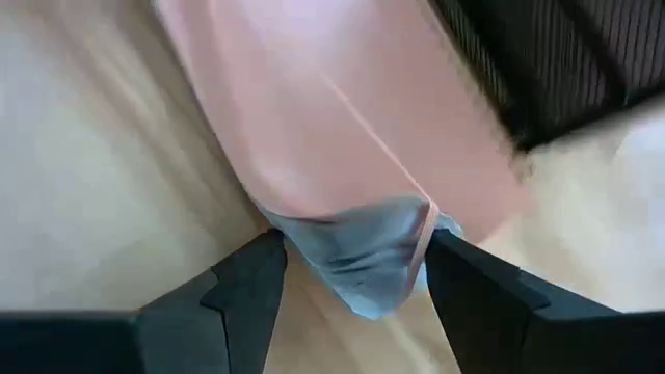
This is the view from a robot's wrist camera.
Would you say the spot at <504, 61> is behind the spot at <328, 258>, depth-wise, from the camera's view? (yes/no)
Yes.
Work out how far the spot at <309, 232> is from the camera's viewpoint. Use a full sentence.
From the lens, the spot at <309, 232> is about 0.102 m away.
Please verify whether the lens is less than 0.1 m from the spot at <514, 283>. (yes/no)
Yes.
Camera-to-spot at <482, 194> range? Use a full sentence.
From the lens, the spot at <482, 194> is about 0.160 m away.
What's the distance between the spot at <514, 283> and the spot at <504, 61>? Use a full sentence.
As the crow flies, the spot at <514, 283> to the spot at <504, 61> is 0.153 m.
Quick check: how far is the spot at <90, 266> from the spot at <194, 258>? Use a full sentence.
distance from the spot at <90, 266> to the spot at <194, 258> is roughly 0.028 m
